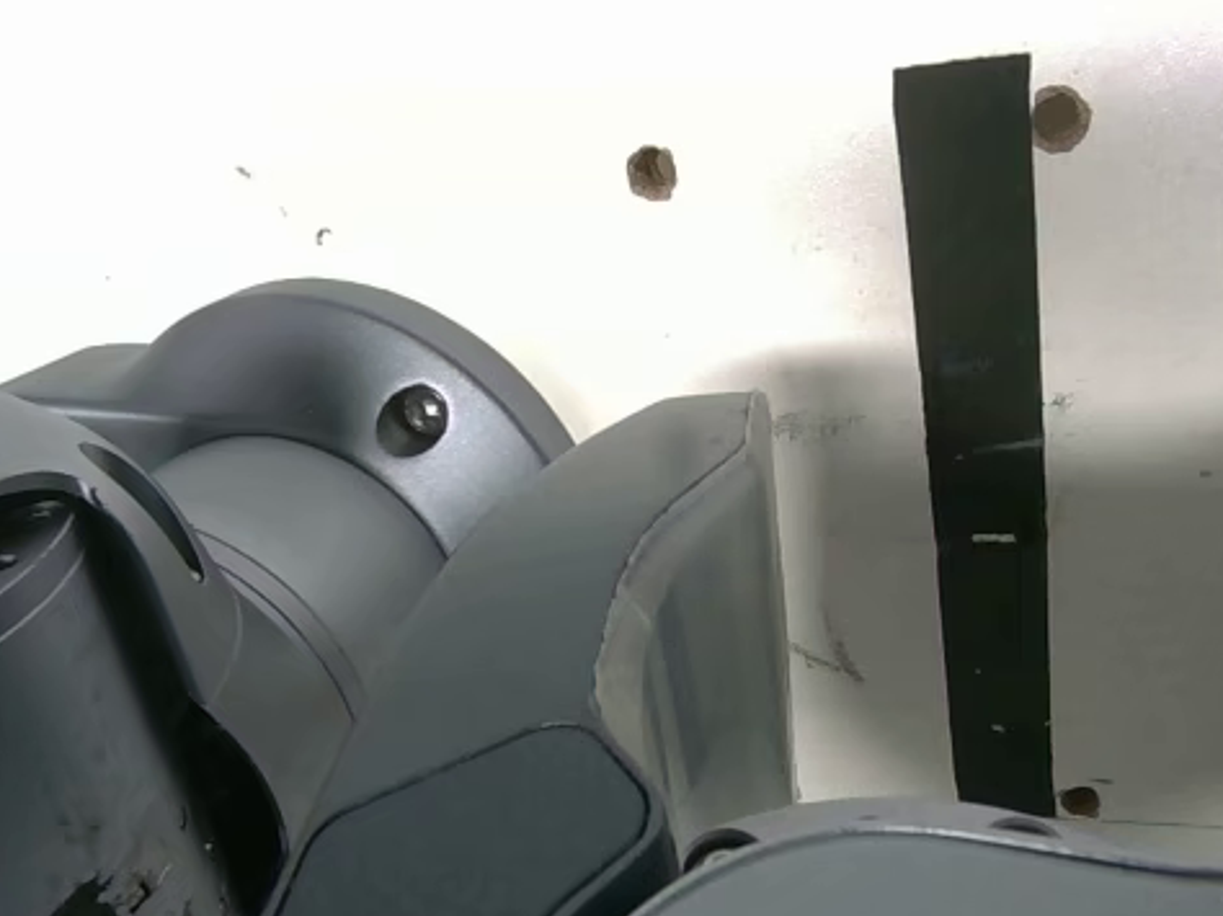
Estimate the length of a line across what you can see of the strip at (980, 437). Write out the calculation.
True size ≈ 1.9 cm
Edges: (926, 440), (1040, 435)
Size in the image = sqrt((1040 - 926)^2 + (440 - 435)^2) = 114 px
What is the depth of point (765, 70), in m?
0.15
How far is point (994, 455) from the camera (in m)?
0.18
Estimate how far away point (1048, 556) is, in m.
0.18
